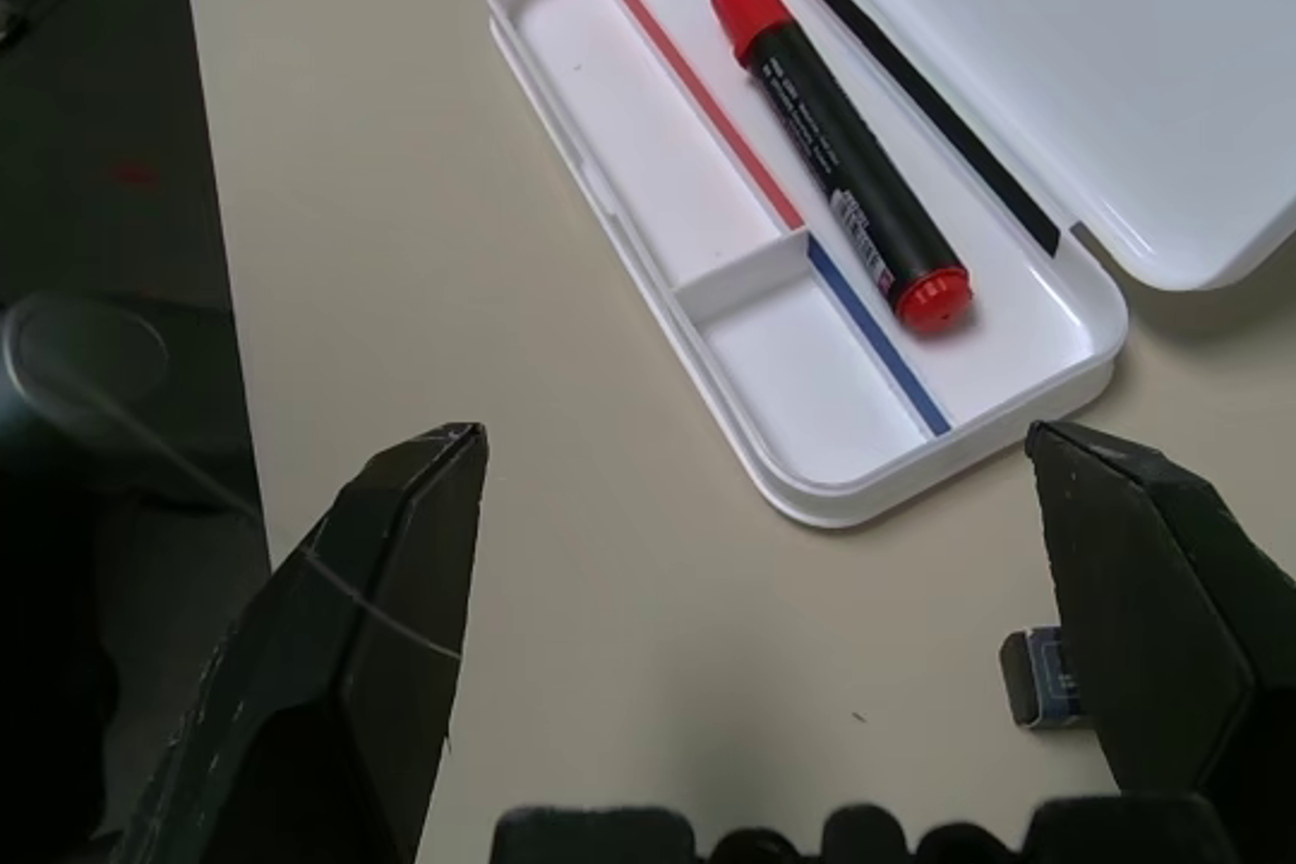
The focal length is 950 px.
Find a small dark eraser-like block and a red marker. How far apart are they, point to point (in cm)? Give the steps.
Small dark eraser-like block: pixel (1042, 690), depth ≈ 16.3 cm
Red marker: pixel (908, 258), depth ≈ 20.7 cm
Difference across the image ≈ 8.2 cm
Depth difference = 20.7 − 16.3 = 4.4 cm
Straight-line distance = √(difference across the image² + depth difference²) = √(8.2² + 4.4²) = 9.3 cm
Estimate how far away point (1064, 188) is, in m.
0.212
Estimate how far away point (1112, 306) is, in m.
0.201
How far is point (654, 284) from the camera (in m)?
0.218
